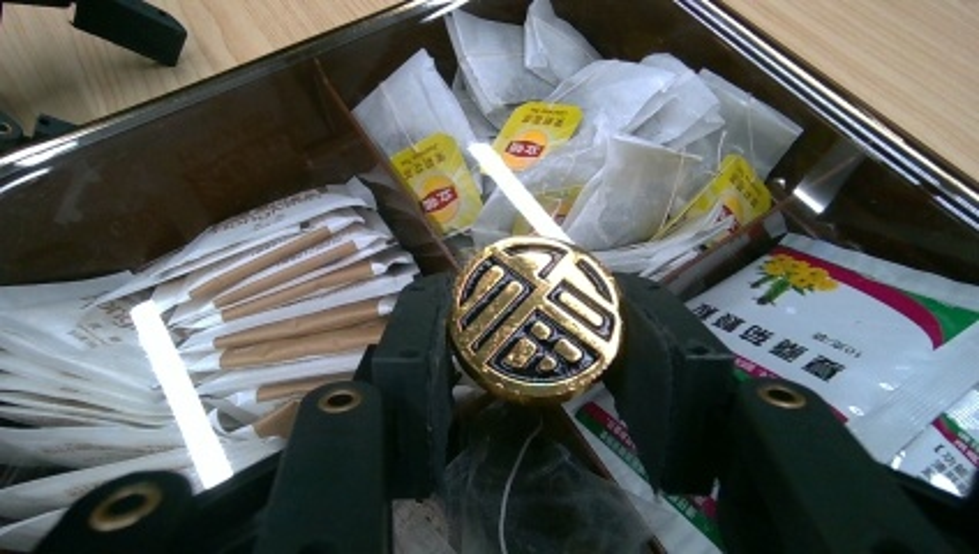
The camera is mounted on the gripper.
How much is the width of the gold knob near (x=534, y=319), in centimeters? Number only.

3.1

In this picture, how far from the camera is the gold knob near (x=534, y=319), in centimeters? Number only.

8.9

